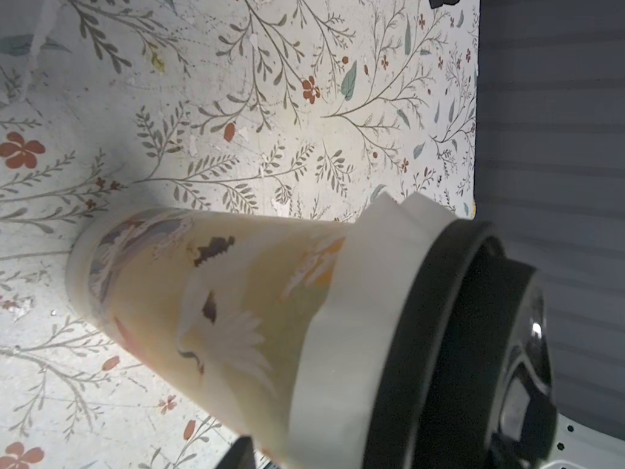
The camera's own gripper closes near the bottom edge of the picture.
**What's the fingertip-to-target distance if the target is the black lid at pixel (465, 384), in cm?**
~3.3 centimetres

